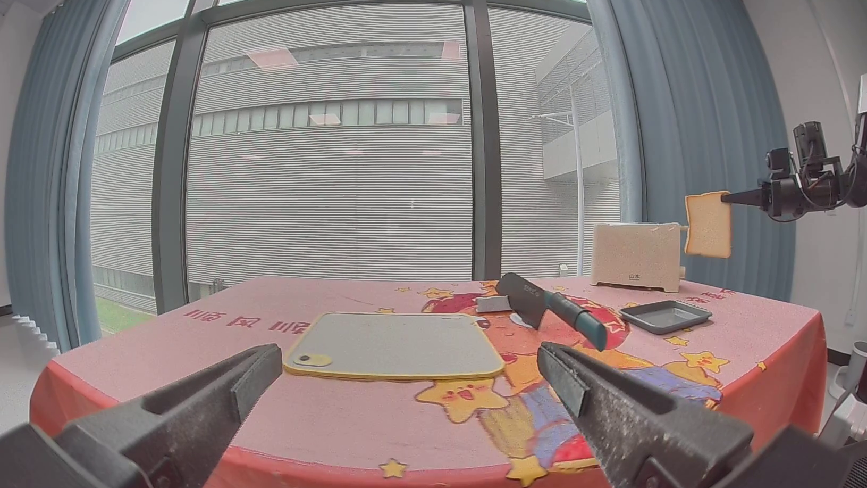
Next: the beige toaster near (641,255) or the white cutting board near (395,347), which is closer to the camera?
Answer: The white cutting board.
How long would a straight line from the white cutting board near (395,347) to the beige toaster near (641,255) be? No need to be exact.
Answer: Roughly 24 inches.
